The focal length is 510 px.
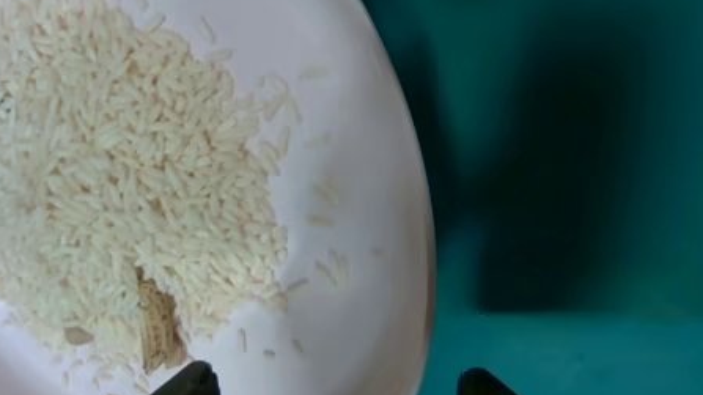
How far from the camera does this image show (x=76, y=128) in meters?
0.13

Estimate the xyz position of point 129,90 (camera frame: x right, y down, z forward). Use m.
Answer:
(-0.055, -0.027, 0.126)

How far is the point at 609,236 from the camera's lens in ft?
0.32

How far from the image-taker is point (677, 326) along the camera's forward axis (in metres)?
0.10

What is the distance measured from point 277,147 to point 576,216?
0.07m

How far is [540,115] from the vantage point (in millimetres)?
95

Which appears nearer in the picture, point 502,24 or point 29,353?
point 502,24

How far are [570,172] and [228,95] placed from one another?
0.248 feet

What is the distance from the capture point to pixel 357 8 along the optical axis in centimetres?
9.7

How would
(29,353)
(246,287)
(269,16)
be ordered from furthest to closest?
(29,353), (246,287), (269,16)

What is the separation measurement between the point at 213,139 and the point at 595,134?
83 millimetres

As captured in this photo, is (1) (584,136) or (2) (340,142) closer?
(1) (584,136)

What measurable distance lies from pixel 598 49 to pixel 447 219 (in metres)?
0.04

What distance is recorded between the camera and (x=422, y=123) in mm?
103

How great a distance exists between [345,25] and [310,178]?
3.5 cm

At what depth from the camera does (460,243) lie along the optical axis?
108 millimetres

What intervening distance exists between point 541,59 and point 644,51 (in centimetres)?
1.6

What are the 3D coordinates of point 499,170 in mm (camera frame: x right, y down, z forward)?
(29, -5, 100)

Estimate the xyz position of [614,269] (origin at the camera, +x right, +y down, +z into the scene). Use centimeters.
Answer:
(5.0, 1.4, 9.8)

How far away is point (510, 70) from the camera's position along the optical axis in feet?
0.31

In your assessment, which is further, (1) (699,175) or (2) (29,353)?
(2) (29,353)

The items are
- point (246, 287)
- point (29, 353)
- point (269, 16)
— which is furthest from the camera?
point (29, 353)

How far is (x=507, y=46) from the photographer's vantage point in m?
0.09
